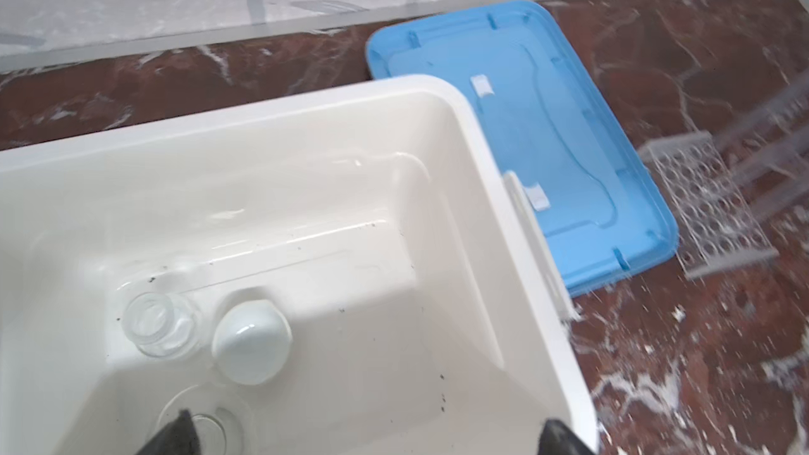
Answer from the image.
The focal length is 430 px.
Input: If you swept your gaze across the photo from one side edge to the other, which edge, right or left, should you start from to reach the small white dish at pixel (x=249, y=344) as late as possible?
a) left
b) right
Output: b)
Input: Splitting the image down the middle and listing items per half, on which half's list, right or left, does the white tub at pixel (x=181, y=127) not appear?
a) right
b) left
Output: a)
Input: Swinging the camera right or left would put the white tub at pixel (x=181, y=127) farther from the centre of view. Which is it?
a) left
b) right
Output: b)
